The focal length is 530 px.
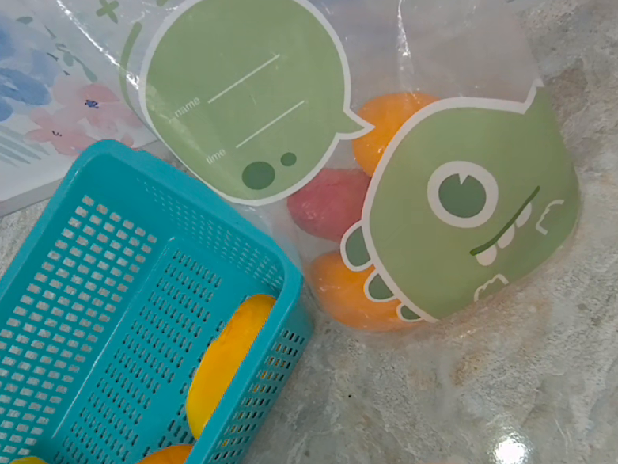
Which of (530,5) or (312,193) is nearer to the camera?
(312,193)

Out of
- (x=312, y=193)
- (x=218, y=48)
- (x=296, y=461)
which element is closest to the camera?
(x=218, y=48)

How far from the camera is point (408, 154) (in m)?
0.328

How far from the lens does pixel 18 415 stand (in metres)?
0.520

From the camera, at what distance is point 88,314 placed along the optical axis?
537 mm

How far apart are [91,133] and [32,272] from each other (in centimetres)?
20.0

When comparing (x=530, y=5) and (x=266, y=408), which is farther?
(x=530, y=5)

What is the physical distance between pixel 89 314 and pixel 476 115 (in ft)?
1.336

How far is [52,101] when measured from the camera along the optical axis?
0.605 meters

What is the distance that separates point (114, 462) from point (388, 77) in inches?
15.94

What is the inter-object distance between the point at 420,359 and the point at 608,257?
0.159 metres

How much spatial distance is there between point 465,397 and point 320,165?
0.193 meters

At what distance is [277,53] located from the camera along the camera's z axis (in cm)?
31.0

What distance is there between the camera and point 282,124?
0.321 metres

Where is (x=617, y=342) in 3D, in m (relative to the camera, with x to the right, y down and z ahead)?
(0.217, 0.072, 0.344)

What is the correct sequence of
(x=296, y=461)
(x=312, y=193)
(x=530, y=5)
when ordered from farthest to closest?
(x=530, y=5)
(x=296, y=461)
(x=312, y=193)

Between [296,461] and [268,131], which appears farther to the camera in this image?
[296,461]

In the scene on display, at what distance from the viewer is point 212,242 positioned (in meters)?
0.490

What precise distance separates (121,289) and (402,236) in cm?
32.2

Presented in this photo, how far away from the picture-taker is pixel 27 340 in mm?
509

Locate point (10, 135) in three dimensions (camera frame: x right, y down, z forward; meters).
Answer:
(-0.319, -0.093, 0.644)

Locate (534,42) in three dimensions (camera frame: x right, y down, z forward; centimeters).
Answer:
(20.2, -15.6, 46.9)

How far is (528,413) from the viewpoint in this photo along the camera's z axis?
1.156 feet
